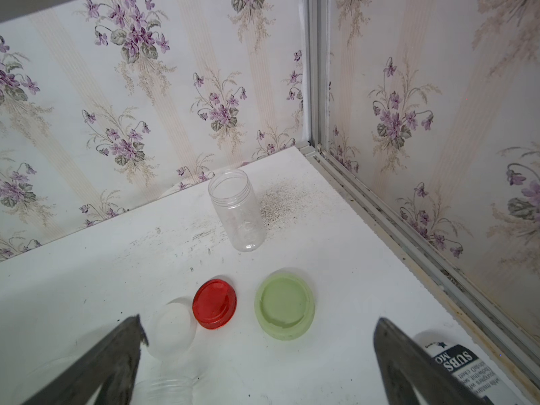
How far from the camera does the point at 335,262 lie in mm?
352

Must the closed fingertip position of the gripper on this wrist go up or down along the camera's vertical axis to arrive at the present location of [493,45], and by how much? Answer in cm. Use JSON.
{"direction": "up", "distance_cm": 19.9}

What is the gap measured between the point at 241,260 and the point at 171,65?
1.234ft

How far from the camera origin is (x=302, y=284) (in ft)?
1.051

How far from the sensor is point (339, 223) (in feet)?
1.311

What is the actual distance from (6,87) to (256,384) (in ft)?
1.920

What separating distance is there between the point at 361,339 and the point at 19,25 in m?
0.650

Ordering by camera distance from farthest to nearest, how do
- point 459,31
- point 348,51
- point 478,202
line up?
1. point 348,51
2. point 478,202
3. point 459,31

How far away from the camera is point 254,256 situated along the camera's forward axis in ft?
1.241

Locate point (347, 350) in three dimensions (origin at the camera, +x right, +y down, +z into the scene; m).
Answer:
(0.090, 0.162, 0.274)

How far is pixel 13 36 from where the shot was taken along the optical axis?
0.332 metres

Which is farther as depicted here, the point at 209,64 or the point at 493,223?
the point at 209,64

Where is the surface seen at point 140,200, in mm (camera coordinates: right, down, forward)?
(-328, -5, 551)

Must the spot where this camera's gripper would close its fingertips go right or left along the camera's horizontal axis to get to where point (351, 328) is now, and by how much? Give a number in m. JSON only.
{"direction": "right", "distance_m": 0.105}

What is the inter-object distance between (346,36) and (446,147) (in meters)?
0.252

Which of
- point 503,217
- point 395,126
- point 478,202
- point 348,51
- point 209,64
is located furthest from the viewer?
point 209,64

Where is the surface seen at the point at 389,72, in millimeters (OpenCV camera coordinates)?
(185, -190, 367)

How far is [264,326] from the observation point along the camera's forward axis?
291mm

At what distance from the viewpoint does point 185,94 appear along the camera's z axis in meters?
0.469

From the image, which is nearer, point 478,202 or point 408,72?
point 478,202

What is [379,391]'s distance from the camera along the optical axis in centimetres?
24.6

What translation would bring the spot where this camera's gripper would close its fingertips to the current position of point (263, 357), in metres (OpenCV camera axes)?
(-0.004, 0.127, 0.184)

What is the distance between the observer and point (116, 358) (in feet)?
0.260

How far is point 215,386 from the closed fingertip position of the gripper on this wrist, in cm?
23.5

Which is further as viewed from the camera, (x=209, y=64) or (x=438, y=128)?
(x=209, y=64)

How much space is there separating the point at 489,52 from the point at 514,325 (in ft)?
1.015

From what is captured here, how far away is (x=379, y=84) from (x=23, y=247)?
32.34 inches
